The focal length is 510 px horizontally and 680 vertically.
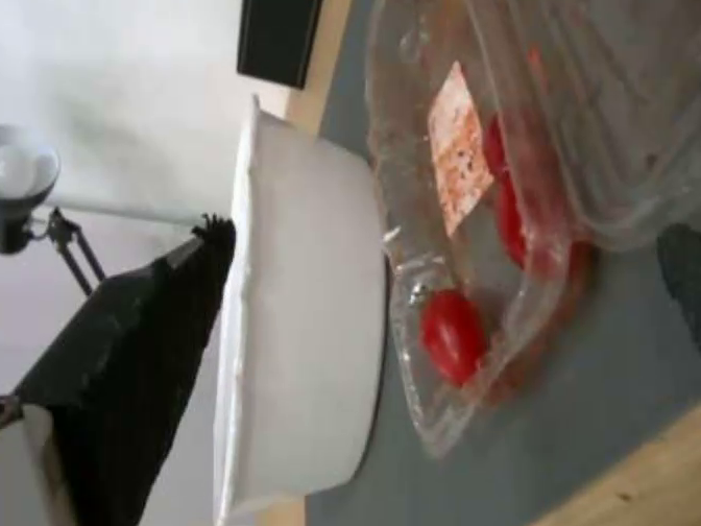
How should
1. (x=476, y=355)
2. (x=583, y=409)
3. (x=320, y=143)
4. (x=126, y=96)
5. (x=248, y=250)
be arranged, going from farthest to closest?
(x=126, y=96) > (x=320, y=143) > (x=248, y=250) > (x=476, y=355) > (x=583, y=409)

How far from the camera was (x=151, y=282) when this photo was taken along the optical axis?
0.101m

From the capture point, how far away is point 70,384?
82 millimetres

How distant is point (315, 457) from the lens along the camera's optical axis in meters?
0.338

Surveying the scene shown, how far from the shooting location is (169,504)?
1145 mm

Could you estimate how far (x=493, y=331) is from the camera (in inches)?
7.83

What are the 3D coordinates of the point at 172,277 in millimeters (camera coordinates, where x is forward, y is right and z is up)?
(105, -35, -2)

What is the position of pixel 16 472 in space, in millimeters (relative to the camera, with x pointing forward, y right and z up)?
(72, -43, -20)

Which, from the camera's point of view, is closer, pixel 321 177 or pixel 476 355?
pixel 476 355

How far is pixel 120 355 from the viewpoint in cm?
8.8

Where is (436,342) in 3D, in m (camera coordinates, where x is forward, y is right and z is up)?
(0.203, 0.035, -0.024)

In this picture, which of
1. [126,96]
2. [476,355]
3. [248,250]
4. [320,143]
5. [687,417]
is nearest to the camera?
[687,417]

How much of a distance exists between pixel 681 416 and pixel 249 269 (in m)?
0.217

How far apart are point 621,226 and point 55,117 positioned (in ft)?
3.185

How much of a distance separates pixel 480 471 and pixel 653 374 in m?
0.096

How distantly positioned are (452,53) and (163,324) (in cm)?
19.8

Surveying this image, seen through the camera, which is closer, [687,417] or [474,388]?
[687,417]

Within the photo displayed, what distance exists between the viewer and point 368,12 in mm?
426

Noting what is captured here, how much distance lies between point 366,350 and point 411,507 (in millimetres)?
76

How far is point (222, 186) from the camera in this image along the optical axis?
104.4 cm

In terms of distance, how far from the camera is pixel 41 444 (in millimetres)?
75

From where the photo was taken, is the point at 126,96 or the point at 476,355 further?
the point at 126,96

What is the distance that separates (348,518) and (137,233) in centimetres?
85.8
